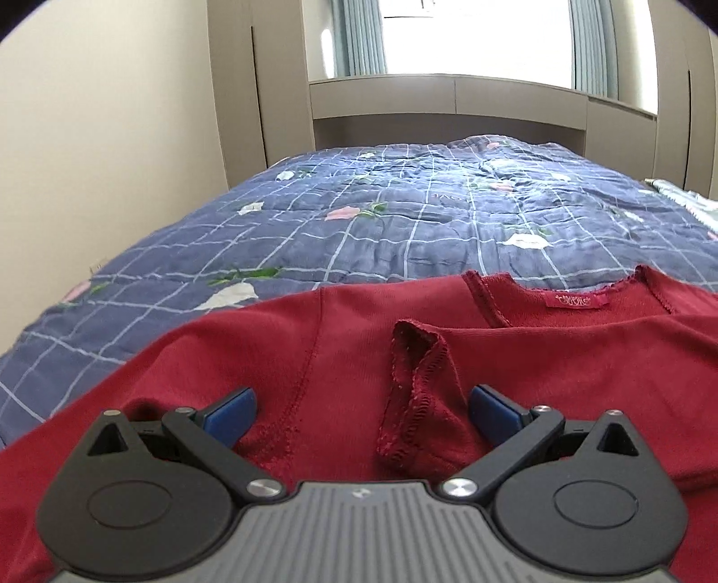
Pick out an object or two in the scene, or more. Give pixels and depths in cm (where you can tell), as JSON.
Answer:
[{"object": "blue checked quilt", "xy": [426, 224], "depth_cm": 35.8}, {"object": "beige wall", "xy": [90, 134]}, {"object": "window", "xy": [471, 35]}]

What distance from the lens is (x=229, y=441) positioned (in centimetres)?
10.6

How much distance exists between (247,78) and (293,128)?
39.5 cm

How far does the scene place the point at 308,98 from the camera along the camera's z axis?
1.356m

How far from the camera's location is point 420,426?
115 millimetres

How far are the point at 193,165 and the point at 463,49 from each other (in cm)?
163.1

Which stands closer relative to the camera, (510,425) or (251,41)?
(510,425)

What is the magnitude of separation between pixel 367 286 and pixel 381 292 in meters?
0.012

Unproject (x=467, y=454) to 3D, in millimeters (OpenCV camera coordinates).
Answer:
(37, 51, 106)

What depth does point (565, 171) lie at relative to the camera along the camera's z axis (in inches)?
22.98

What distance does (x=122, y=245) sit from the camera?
3.352 feet

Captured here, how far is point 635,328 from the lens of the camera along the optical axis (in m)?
0.139

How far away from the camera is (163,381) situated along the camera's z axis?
133mm

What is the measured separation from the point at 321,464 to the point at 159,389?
80 millimetres

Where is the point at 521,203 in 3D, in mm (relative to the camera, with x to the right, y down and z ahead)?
(225, -152, 417)

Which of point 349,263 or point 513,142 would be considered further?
point 513,142

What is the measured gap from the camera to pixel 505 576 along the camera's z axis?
0.035m

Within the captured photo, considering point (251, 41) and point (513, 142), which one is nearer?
point (513, 142)
